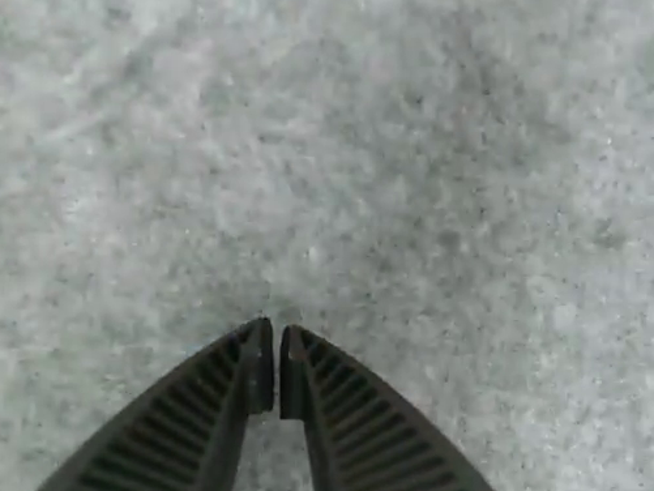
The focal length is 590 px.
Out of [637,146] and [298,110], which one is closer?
[298,110]

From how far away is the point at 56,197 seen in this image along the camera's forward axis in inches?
4.80

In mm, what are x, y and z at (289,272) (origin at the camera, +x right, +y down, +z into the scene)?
(-9, 6, 135)

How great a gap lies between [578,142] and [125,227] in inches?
4.50

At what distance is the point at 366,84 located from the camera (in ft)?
0.460

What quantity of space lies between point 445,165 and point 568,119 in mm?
37

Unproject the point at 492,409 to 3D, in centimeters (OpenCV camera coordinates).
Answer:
(4.1, 4.0, 14.9)

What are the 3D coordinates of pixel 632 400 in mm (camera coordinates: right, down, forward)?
(80, 41, 161)

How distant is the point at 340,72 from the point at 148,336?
7.4cm

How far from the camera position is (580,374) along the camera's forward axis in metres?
0.156

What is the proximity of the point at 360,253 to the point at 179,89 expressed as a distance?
0.181 feet

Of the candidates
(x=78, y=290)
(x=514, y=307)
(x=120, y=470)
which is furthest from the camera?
(x=514, y=307)

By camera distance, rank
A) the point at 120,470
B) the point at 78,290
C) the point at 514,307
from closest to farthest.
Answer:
the point at 120,470 < the point at 78,290 < the point at 514,307

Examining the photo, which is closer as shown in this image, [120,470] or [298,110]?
[120,470]

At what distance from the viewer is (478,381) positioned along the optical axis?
5.83 inches

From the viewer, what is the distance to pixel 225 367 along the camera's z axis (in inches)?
4.37

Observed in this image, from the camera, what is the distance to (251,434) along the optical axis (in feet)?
0.433

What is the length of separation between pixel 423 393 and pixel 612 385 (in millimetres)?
53

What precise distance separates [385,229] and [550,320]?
0.050 m

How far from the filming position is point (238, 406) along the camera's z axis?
4.17 inches

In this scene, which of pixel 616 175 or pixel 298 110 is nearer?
pixel 298 110

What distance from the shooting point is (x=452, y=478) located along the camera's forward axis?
8.6 cm

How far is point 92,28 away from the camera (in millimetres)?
124
